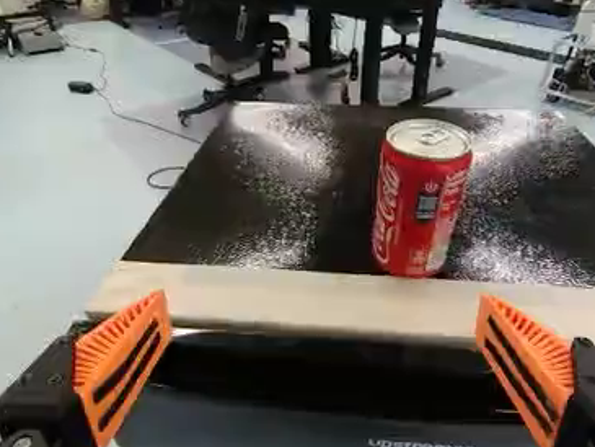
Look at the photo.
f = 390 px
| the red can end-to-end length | 11.3 cm |
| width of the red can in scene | 5.4 cm |
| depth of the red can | 23.4 cm |
